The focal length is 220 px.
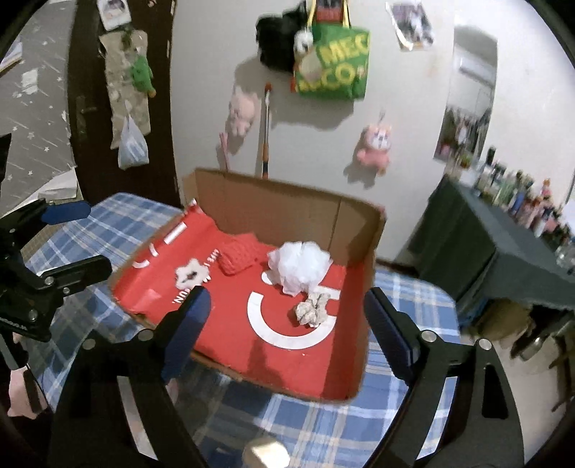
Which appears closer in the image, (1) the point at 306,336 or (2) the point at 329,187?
(1) the point at 306,336

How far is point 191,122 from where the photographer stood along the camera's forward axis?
4.379 feet

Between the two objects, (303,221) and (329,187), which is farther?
(329,187)

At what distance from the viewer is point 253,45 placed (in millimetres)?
927

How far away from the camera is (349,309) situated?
1.041 ft

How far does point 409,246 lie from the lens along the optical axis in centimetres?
127.4

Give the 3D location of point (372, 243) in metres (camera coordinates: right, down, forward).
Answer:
(0.146, 0.023, 0.354)

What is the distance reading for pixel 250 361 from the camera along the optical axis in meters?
0.249

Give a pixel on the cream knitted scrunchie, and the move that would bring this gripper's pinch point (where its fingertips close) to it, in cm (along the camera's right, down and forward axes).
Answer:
[312, 309], offset (3.6, 7.3, 16.1)

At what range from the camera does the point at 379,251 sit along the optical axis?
1.402m

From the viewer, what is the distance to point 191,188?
408mm

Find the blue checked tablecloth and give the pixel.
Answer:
(323, 425)

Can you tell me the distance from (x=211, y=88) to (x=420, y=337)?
5.015ft

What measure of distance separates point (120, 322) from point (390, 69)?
1.335 metres

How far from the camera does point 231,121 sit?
45.91 inches

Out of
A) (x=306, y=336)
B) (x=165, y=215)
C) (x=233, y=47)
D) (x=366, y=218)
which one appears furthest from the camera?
(x=233, y=47)

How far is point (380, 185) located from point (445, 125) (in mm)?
528

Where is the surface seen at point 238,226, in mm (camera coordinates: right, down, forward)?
(-94, -6, 441)

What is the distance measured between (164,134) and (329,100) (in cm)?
118.4
